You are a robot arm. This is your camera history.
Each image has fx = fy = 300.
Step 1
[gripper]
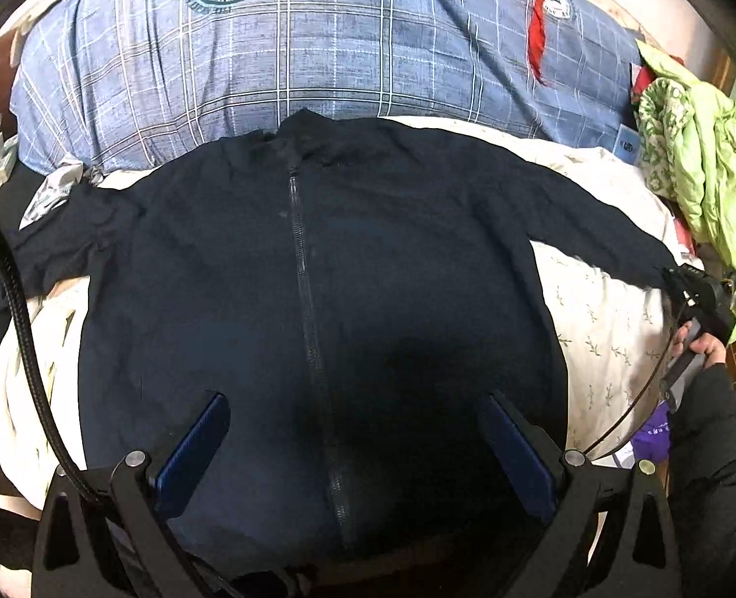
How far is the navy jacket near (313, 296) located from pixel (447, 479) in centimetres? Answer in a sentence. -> It's about 18.8 centimetres.
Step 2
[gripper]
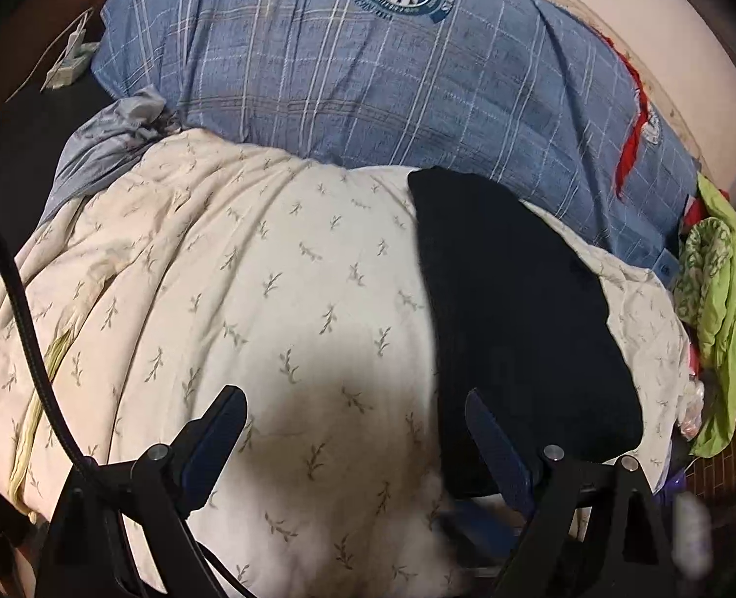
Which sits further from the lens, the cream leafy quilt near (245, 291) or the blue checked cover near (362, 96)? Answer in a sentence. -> The farther one is the blue checked cover.
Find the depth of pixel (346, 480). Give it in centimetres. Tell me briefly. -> Around 17.8 centimetres.
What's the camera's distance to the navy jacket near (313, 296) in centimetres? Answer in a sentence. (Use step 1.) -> I'd say 25.7 centimetres.
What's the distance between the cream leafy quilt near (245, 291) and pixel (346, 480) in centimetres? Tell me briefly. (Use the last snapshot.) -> About 16.1 centimetres, straight-line.
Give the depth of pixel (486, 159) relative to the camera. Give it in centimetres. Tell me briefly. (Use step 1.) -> About 33.5 centimetres from the camera.
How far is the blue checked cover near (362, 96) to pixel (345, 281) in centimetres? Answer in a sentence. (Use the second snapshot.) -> The distance is about 28.6 centimetres.
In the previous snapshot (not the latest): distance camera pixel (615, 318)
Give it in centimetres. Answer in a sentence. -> The camera is 26.6 centimetres from pixel (615, 318).
